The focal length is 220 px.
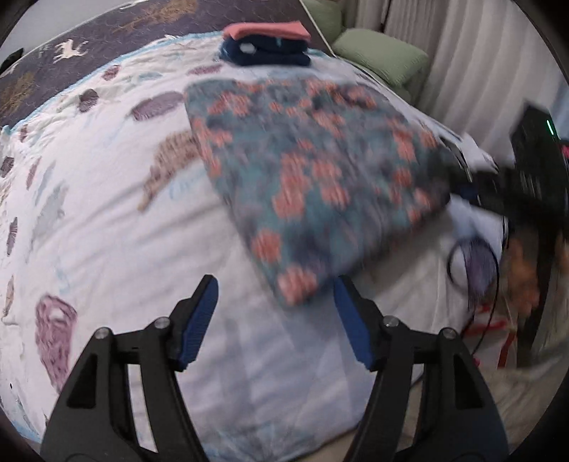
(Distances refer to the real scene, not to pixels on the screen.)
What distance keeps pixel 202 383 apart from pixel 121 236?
0.448ft

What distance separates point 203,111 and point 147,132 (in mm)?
103

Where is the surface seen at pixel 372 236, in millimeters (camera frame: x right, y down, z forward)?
(66, 8, 138)

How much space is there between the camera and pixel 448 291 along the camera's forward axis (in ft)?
0.483

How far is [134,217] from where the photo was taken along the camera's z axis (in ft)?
0.549

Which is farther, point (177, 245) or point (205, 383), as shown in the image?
point (177, 245)

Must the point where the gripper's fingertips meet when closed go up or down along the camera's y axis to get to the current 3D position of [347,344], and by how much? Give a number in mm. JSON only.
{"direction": "down", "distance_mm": 48}

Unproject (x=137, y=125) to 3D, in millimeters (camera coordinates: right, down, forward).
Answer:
(-212, -152, 264)

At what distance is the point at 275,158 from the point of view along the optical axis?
0.169 meters

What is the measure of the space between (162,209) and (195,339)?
0.131 metres

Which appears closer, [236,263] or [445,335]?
[445,335]

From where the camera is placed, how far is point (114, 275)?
0.138 m

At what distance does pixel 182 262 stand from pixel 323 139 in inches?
6.47

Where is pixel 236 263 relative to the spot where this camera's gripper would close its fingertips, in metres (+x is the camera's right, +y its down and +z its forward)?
(-0.027, -0.007, 0.021)

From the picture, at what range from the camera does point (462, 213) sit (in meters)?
0.199

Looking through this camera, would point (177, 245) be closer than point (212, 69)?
Yes

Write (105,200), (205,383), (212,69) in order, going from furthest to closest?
(212,69) → (105,200) → (205,383)

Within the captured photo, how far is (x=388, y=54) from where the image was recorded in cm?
73.3

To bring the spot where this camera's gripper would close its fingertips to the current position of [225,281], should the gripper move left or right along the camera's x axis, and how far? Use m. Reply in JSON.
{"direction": "left", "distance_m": 0.034}

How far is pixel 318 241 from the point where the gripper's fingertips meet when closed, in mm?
36

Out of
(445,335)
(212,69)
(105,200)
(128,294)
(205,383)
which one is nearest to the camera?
(445,335)

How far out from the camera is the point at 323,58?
0.652m

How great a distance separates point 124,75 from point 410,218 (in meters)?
0.948

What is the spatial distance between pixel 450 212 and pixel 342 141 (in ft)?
0.509

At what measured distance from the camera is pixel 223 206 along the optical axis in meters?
0.176

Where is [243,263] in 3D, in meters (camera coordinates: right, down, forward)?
(-0.023, 0.028, 0.151)

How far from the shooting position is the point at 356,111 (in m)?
0.220
